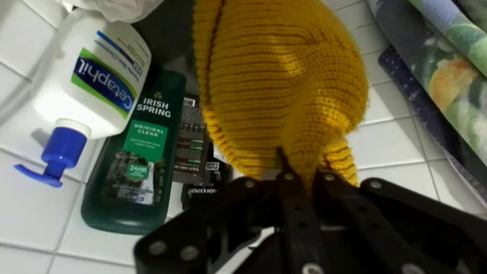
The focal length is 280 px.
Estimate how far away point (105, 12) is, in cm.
28.8
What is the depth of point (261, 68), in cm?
15.9
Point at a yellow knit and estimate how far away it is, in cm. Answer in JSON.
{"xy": [274, 80], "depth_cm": 16.0}
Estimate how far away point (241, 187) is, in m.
0.117
